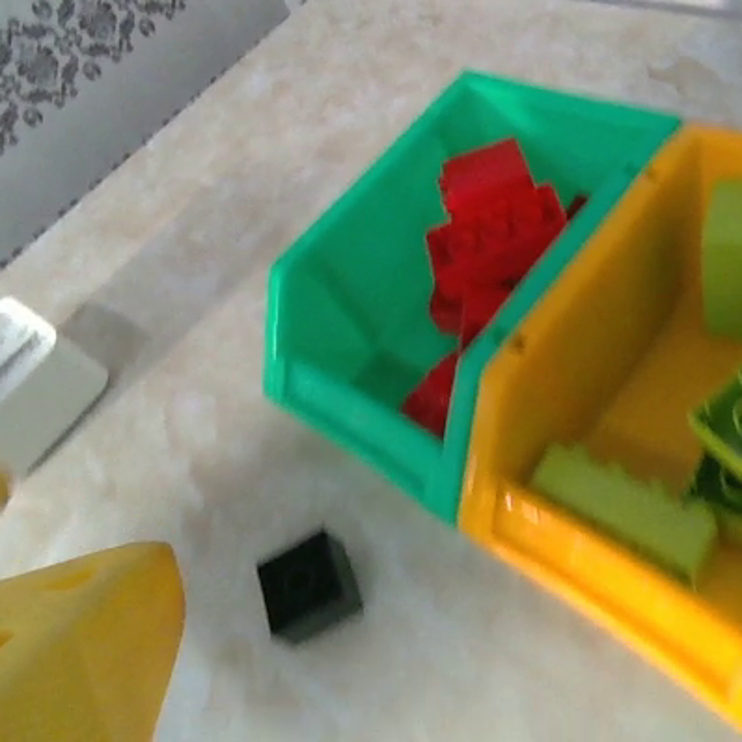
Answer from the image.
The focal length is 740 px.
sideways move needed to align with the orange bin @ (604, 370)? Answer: right: 5.4 cm
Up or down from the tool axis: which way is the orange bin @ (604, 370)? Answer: down
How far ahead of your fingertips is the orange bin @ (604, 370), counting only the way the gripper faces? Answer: 18.6 cm
